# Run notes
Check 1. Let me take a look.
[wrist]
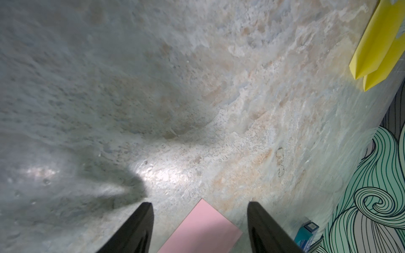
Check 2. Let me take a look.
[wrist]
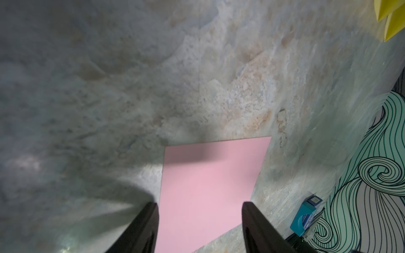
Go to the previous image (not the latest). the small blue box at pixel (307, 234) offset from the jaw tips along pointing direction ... 14.9 cm
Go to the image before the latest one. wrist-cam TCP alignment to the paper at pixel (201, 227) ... right 0.1 cm; down 7.1 cm
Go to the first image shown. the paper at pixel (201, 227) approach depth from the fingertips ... 3.0 cm
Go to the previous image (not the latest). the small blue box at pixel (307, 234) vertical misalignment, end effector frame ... down 30.7 cm
